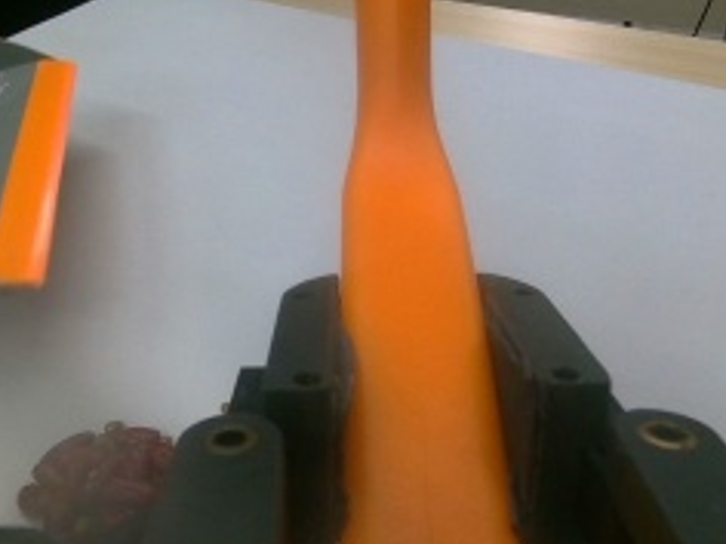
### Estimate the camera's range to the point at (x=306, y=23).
Approx. 43.9 centimeters

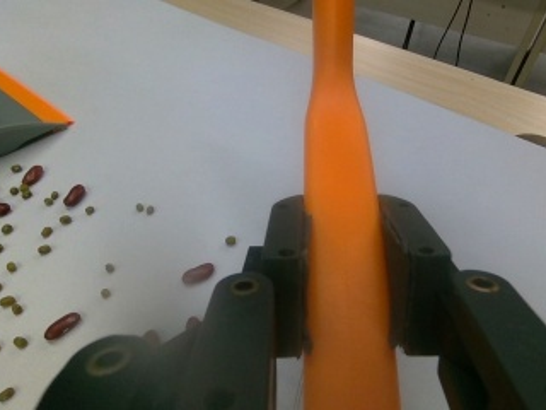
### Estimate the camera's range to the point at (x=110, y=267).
Approx. 19.7 centimeters

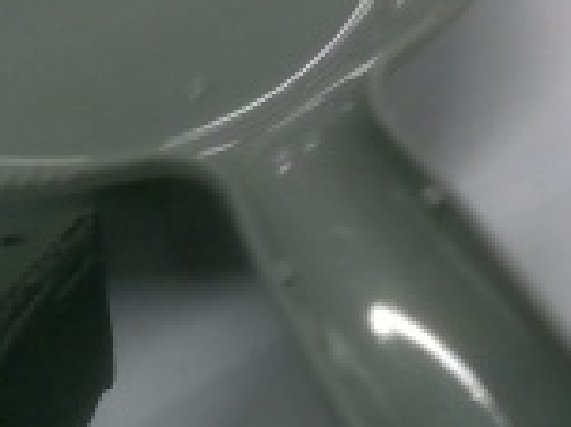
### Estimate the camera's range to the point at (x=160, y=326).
Approx. 13.7 centimeters

